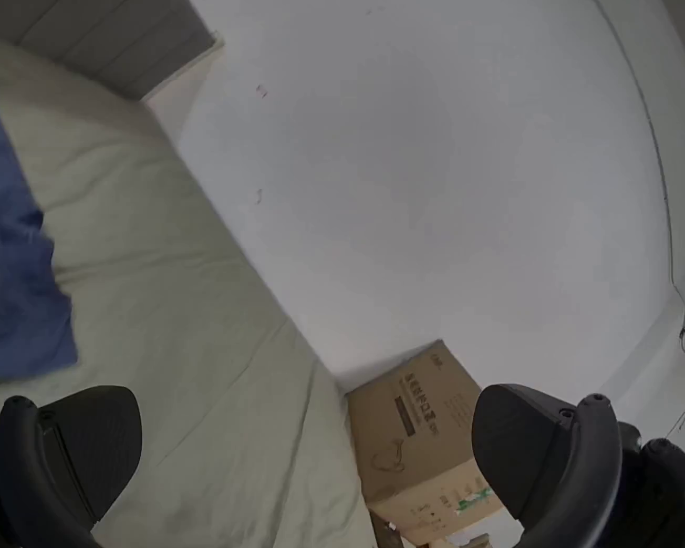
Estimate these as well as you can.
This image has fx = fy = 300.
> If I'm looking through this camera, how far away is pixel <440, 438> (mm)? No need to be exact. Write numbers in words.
Eight hundred fifty-three millimetres
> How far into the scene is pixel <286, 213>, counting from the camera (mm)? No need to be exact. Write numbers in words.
One thousand fifty-four millimetres
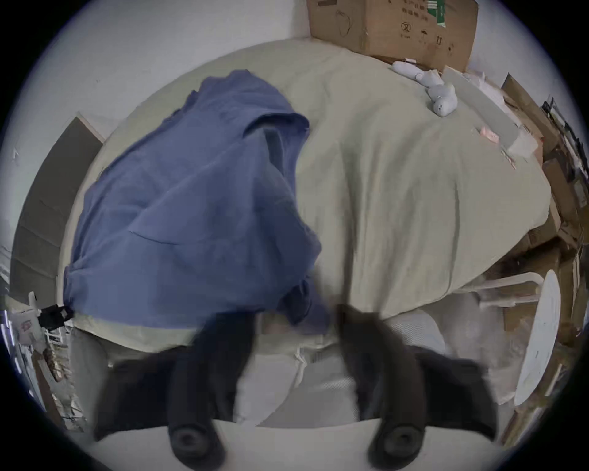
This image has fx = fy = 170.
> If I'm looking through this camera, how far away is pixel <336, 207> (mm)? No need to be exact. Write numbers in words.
One hundred thirty-six millimetres
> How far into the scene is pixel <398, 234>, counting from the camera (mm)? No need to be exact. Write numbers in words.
One hundred twenty-one millimetres
